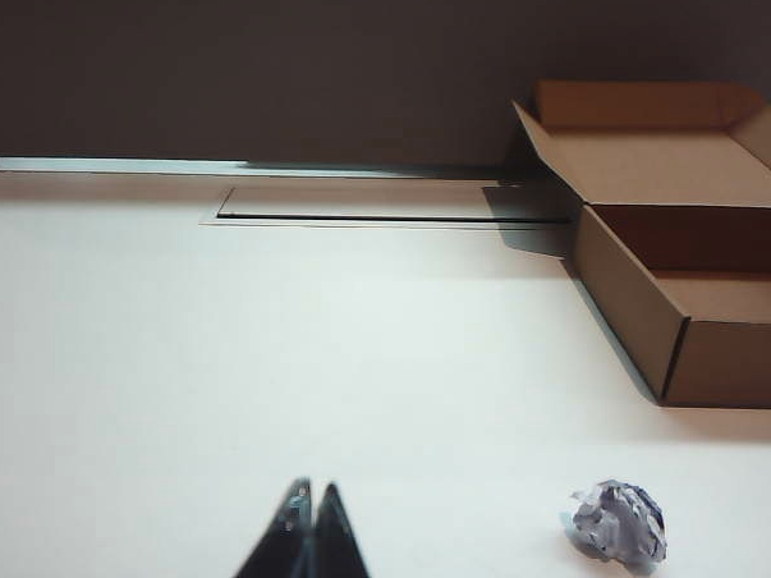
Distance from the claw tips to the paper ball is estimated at 0.21m.
